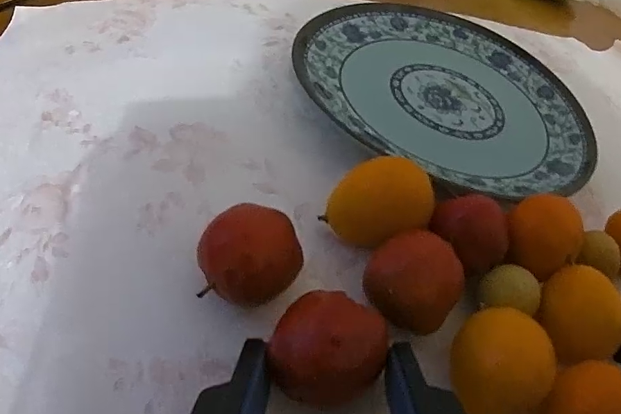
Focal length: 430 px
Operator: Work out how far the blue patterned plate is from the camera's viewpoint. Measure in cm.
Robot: 21.9 centimetres
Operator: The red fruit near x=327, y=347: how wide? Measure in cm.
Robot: 3.0 centimetres
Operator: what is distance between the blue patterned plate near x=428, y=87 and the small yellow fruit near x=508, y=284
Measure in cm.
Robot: 13.2 centimetres
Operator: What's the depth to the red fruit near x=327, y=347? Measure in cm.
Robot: 10.4 centimetres
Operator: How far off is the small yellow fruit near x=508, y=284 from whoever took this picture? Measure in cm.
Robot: 13.3 centimetres
